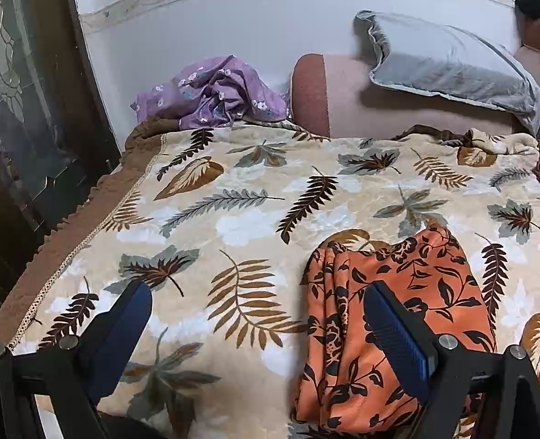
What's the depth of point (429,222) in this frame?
0.475 m.
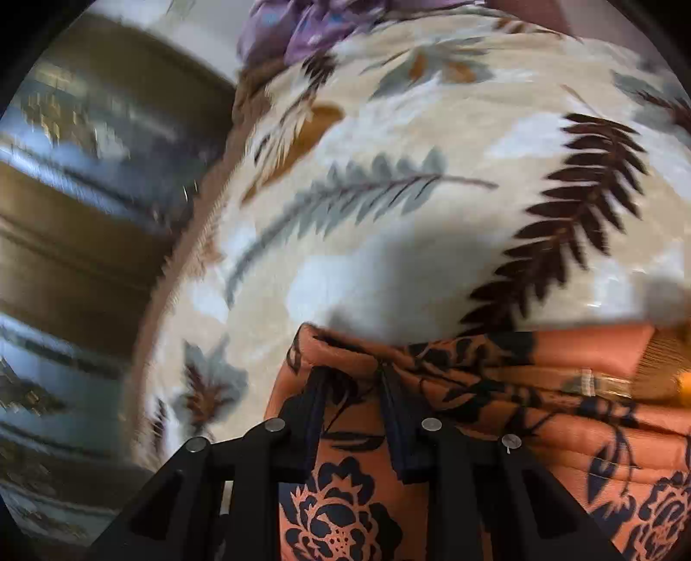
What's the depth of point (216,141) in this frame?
0.702 m.
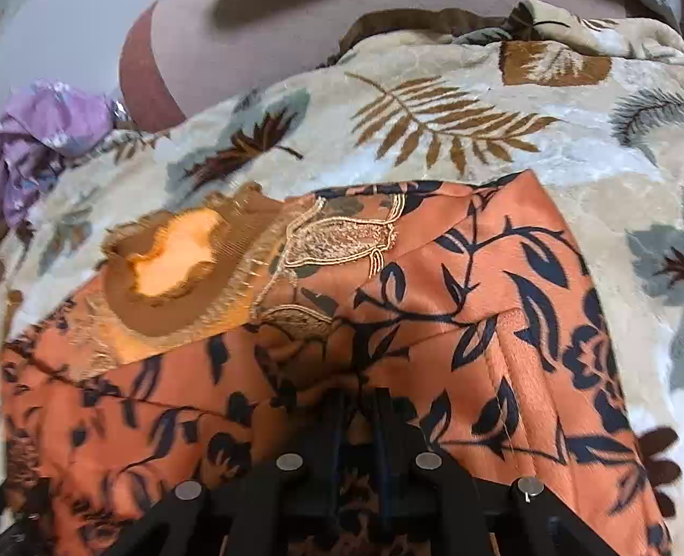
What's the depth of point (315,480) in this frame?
0.065 m.
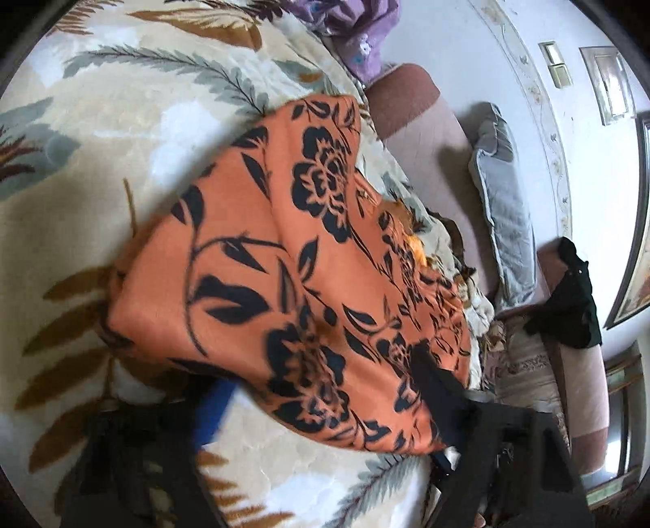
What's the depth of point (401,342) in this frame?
0.194 m.
